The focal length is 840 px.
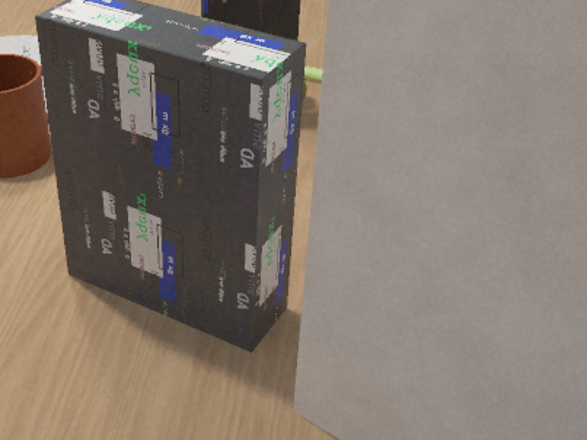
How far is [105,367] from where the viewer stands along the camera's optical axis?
58.7cm

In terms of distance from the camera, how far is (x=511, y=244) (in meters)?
0.402

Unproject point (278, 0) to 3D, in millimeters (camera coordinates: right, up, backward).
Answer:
(-14, 203, -779)

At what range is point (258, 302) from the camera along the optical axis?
58.6cm

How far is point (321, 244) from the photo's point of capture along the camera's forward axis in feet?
1.563

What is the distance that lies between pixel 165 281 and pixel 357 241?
201mm

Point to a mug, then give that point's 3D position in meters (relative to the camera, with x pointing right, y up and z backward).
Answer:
(3, 117), at (-0.256, 0.091, -0.729)

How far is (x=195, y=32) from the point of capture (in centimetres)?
52.2

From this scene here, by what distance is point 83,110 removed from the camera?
1.826 ft

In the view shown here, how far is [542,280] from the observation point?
1.316ft

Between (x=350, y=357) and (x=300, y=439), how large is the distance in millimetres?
79

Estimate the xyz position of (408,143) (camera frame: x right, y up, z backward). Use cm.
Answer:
(5.5, 3.7, -40.9)

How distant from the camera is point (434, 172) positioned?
408mm
